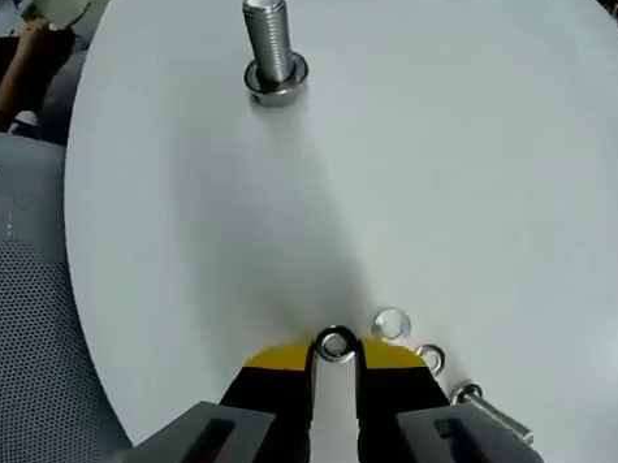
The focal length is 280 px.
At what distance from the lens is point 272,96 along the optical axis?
0.14 meters

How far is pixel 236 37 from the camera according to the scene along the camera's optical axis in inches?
6.45

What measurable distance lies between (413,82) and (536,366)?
20.2 centimetres

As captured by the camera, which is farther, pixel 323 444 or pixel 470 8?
pixel 470 8

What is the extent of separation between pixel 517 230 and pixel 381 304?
9.4 cm

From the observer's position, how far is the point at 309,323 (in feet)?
0.42

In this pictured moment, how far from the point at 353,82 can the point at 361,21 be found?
0.227 feet

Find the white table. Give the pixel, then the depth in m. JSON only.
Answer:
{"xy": [474, 143], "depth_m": 0.140}

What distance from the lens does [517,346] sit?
11.7cm

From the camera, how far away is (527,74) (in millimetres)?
149

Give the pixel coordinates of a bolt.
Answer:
(493, 414)

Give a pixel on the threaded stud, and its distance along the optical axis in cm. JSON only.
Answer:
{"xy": [267, 29], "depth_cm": 9.8}

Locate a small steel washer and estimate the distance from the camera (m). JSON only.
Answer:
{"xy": [336, 343], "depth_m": 0.124}

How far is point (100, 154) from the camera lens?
15.3 centimetres

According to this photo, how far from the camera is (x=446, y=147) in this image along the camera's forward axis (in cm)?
14.0

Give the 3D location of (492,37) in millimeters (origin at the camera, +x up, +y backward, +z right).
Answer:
(173, -157, 162)

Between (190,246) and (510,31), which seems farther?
(510,31)

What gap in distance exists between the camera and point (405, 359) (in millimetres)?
84

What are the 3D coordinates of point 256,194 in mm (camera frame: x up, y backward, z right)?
(19, -141, -27)

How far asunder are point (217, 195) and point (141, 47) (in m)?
0.18
